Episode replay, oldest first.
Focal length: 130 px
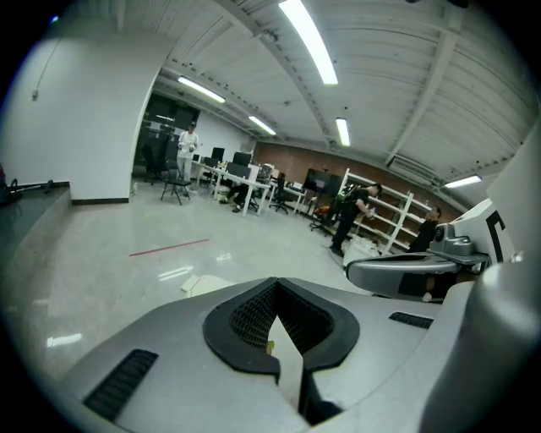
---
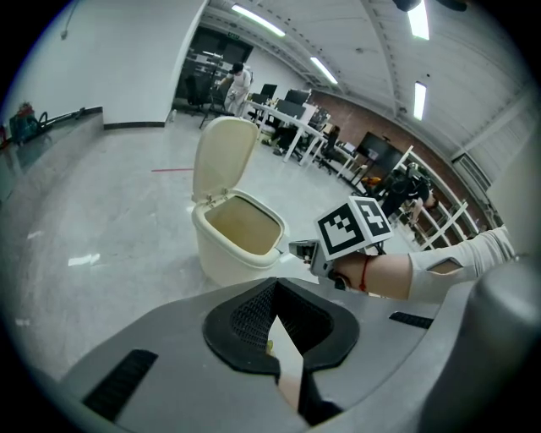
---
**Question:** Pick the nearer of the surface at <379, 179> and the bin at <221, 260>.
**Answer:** The nearer one is the bin at <221, 260>.

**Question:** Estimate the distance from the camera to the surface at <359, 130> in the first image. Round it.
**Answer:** 2.4m.

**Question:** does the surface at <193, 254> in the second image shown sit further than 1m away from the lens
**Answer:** no

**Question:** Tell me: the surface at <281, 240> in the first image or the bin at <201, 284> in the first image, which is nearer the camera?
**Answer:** the bin at <201, 284> in the first image

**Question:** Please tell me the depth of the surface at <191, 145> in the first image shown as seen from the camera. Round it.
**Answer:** It's roughly 2.5m from the lens.

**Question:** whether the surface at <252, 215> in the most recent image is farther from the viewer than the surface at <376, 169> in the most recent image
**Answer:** no

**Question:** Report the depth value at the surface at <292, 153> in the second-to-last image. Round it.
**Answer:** About 4.8m from the camera.

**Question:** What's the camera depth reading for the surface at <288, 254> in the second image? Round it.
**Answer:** Maybe 0.8m.

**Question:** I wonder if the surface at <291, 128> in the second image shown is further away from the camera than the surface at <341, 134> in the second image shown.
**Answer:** no

